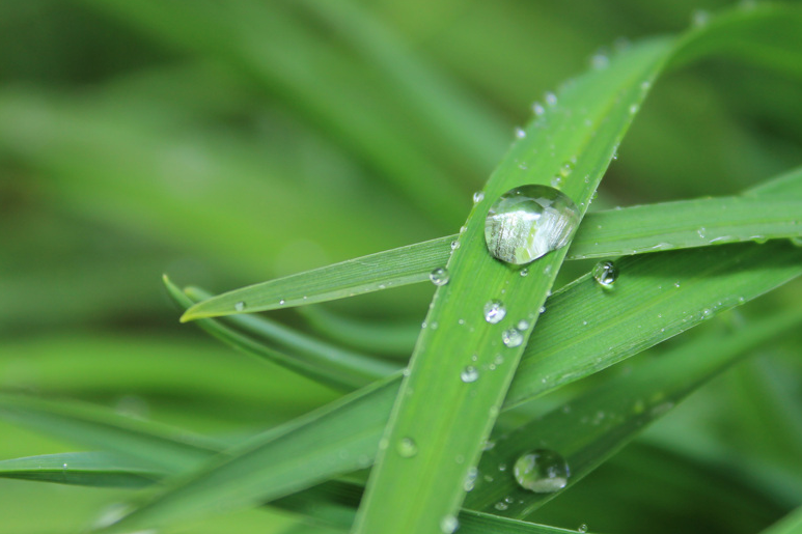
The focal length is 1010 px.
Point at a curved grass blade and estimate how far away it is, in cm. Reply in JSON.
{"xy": [332, 281], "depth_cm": 6.4}
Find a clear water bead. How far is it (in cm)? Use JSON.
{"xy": [529, 223], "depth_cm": 6.8}
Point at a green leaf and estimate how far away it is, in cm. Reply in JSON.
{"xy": [73, 471], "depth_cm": 6.4}
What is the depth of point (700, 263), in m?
0.072
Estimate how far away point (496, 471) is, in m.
0.073
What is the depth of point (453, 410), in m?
0.060
